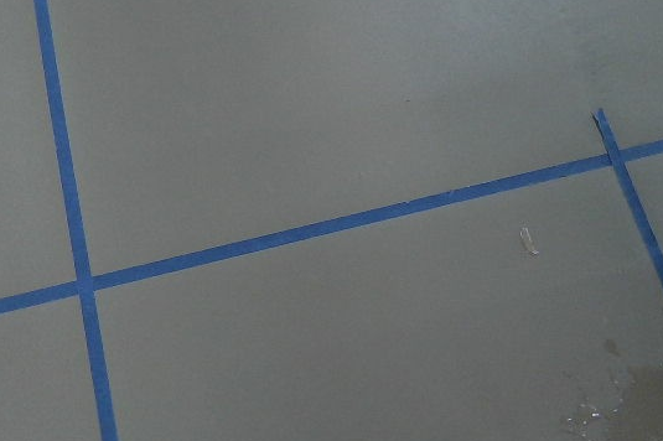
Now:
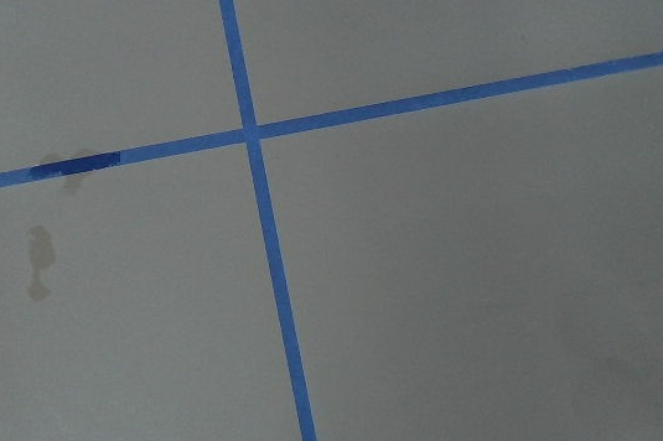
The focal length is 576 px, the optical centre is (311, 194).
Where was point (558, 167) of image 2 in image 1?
[407, 301]
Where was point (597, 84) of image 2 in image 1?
[438, 215]
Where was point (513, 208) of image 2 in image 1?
[364, 348]
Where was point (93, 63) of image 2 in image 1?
out of view
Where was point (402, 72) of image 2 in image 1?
[241, 214]
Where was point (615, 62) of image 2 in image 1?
[452, 192]
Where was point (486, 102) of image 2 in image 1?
[327, 239]
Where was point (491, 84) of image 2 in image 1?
[331, 221]
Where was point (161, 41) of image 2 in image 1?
out of view
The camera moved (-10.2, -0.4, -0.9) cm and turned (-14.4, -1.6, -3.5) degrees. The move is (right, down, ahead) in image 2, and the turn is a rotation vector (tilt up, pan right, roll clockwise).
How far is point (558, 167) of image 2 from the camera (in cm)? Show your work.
Same point in image 1: (407, 301)
Lens distortion: small
Without the rotation = (407, 301) rotated by (14.4, 1.6, 3.5) degrees = (420, 161)
Disparity in x = 420 - 558 = -138 px
Pixels from centre = 420 - 311 = 109 px
Depth = (focal length * move right - pixels from centre * move ahead) / disparity = (576 * (-10.2) - 109 * (-0.9)) / (-138) = (-5875.2 - (-98.1)) / (-138) = -5777.1 / (-138) = 41.9 cm
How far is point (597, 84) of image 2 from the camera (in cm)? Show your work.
Same point in image 1: (438, 215)
Lens distortion: small
Without the rotation = (438, 215) rotated by (14.4, 1.6, 3.5) degrees = (461, 77)
Disparity in x = 461 - 597 = -136 px
Pixels from centre = 461 - 311 = 150 px
Depth = (focal length * move right - pixels from centre * move ahead) / disparity = (576 * (-10.2) - 150 * (-0.9)) / (-136) = (-5875.2 - (-135)) / (-136) = -5740.2 / (-136) = 42.2 cm
